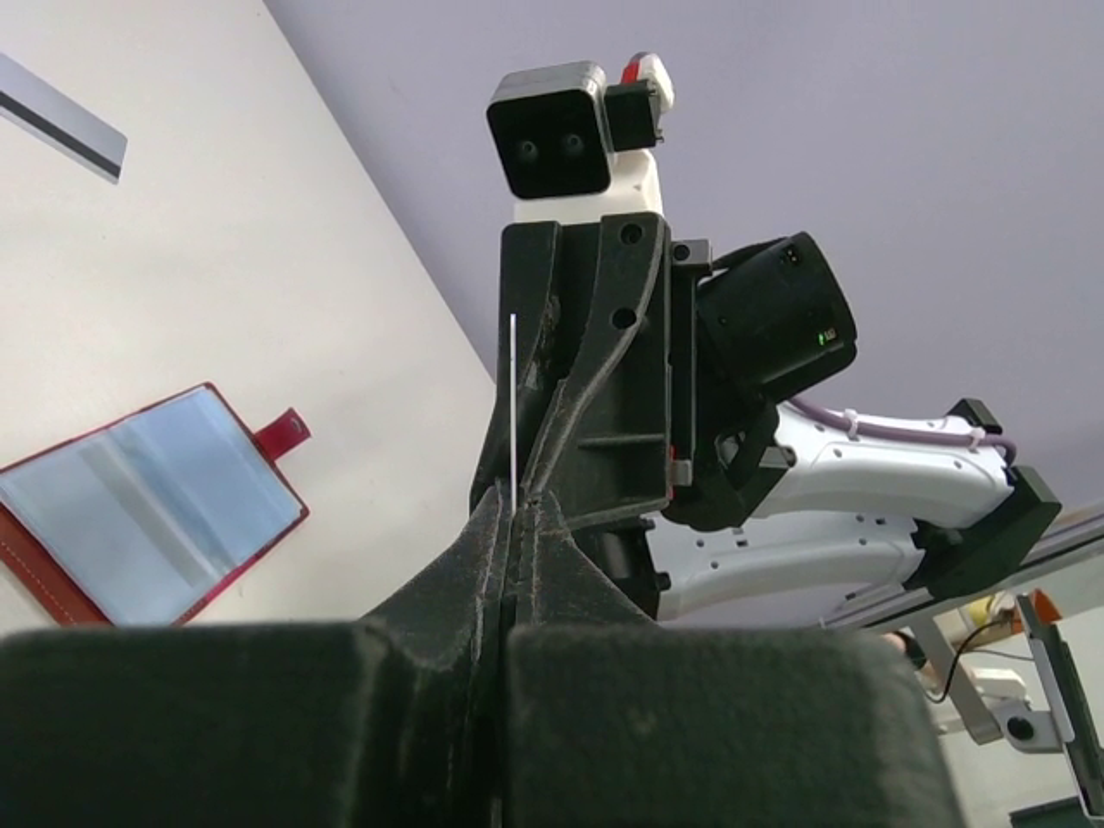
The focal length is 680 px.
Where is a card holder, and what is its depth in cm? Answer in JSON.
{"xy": [131, 521], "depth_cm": 32.4}
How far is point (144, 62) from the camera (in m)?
0.520
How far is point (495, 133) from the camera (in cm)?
24.8
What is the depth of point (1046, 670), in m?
0.603
